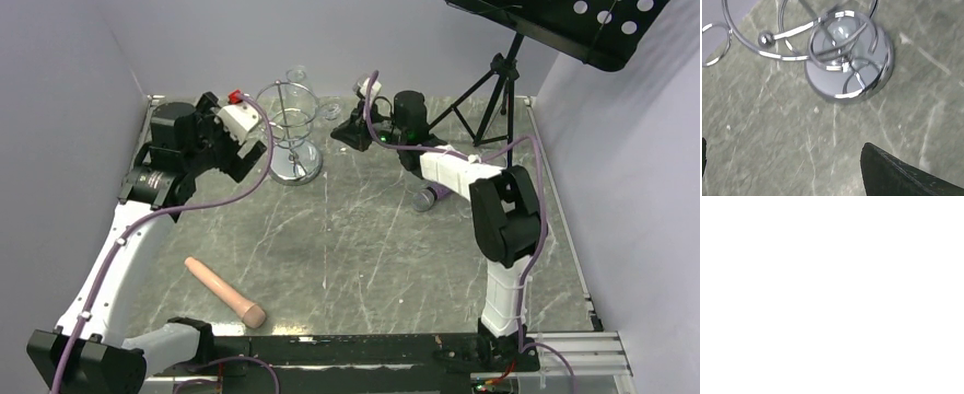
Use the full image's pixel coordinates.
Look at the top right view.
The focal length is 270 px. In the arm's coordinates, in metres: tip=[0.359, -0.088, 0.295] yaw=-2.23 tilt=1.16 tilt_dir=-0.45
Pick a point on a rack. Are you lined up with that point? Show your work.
Rack: pixel (848, 64)
Where the gripper would land, going straight down: (874, 168)
Error right in the image ~ -0.025 m
Error up in the image ~ 0.161 m
Image right, in the arm's axes = (cos(yaw), sin(yaw)) = (cos(-2.23), sin(-2.23)) = (-0.612, -0.790)
Image up, in the arm's axes = (-sin(yaw), cos(yaw)) = (0.790, -0.612)
Move = error right * image right + error up * image up = -0.025 * (-0.612, -0.790) + 0.161 * (0.790, -0.612) = (0.142, -0.079) m
Target = tip + move = (0.359, -0.088) + (0.142, -0.079) = (0.501, -0.167) m
Length of the move = sqrt(0.142**2 + (-0.079)**2) = 0.162 m
Lined up (within 0.02 m)? 0.162 >= 0.02, so no
